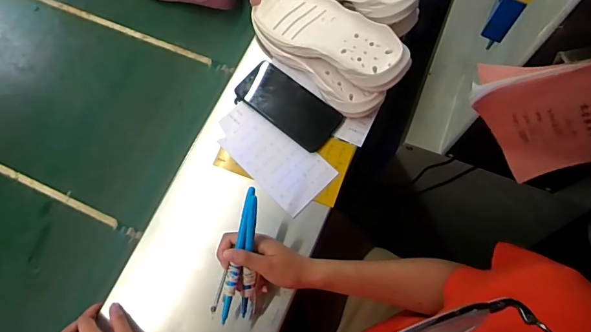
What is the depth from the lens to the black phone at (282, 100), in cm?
61.4
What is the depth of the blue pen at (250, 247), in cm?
48.3
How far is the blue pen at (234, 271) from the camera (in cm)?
47.8
